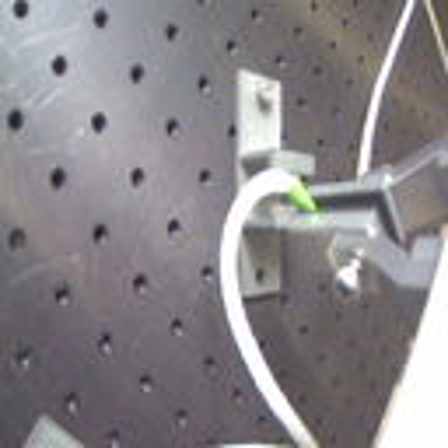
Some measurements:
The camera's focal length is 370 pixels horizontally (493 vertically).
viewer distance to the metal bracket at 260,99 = 19 cm.
